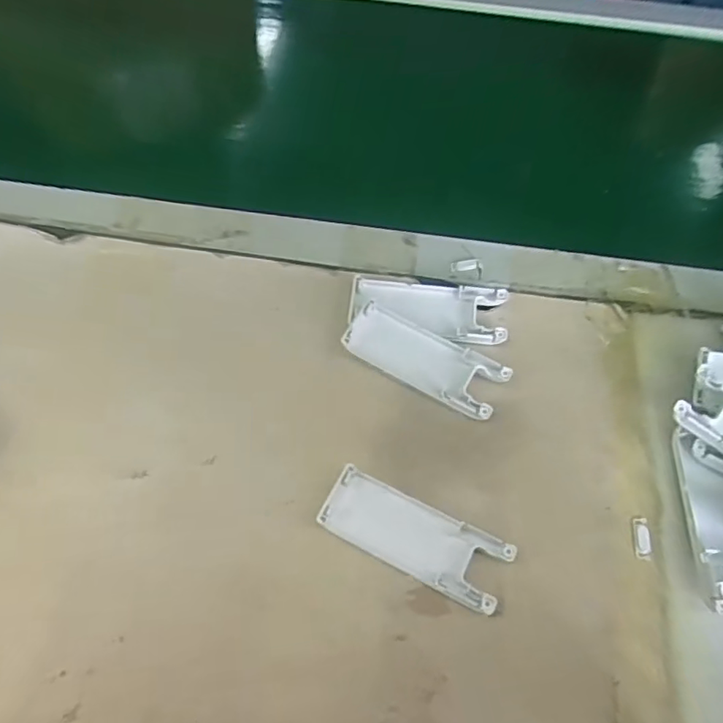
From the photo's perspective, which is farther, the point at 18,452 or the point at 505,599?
the point at 18,452

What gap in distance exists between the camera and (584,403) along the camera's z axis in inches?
14.54

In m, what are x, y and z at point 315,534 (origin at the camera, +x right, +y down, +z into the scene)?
(-0.026, 0.098, 0.326)

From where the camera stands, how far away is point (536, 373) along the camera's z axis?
0.37m

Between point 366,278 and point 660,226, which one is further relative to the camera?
point 660,226

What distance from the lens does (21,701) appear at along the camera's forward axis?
28.5 centimetres

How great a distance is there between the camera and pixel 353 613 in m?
0.31

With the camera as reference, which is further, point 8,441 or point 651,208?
point 651,208

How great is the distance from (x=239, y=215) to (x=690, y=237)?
3.131 ft

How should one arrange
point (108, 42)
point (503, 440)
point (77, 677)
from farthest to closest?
point (108, 42), point (503, 440), point (77, 677)

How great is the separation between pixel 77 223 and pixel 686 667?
47.7 centimetres

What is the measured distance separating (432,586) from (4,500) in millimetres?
251

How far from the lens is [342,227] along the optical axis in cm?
43.7

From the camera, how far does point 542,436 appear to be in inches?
13.91

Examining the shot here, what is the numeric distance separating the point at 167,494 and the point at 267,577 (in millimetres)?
78

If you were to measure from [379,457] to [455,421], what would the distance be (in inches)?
2.03

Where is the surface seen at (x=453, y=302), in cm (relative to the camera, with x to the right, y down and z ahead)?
(6.3, -4.0, 39.3)

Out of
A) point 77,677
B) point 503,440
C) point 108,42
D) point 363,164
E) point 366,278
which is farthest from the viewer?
point 363,164

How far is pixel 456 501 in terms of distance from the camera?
0.33m

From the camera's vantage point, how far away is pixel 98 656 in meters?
0.29

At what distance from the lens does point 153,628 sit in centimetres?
30.1

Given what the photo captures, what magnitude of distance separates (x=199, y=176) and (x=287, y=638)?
893 millimetres

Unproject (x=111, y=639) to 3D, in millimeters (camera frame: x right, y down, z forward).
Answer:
(-130, 144, 298)
